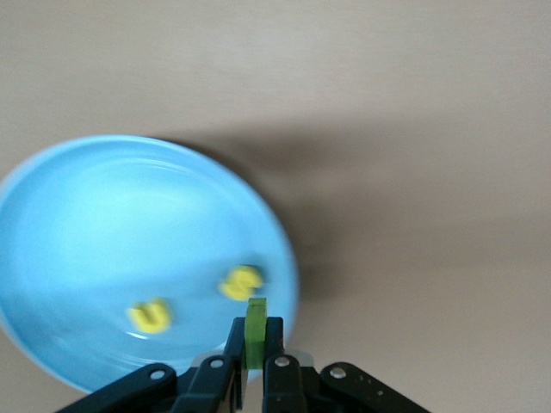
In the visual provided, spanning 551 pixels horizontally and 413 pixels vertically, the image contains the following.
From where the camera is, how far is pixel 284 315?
0.721 feet

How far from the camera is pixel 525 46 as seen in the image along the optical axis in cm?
19.5

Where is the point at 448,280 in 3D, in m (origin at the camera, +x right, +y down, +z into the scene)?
(0.126, 0.051, 0.244)

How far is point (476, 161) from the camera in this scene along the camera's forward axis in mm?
217

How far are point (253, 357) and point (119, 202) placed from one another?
0.460 ft

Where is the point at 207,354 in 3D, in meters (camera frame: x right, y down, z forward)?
(-0.051, 0.105, 0.243)

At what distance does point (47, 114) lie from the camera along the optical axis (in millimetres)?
203

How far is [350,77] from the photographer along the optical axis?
0.20 meters

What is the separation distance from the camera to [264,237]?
0.21 m

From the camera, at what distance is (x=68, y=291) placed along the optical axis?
0.23 m

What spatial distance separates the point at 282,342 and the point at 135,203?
0.447 ft

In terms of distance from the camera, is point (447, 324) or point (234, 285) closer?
point (234, 285)

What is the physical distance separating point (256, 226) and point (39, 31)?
168 mm

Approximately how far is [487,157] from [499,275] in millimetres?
91

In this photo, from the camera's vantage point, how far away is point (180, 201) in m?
0.22

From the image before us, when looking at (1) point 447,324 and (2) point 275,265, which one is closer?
(2) point 275,265

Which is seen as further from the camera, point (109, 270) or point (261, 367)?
point (109, 270)

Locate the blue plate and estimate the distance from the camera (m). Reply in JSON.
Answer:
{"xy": [129, 224], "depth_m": 0.221}
